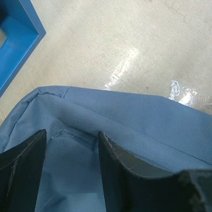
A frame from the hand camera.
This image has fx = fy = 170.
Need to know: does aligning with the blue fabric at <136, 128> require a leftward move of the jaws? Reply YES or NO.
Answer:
NO
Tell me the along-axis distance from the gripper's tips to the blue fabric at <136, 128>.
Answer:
Roughly 0.5 inches
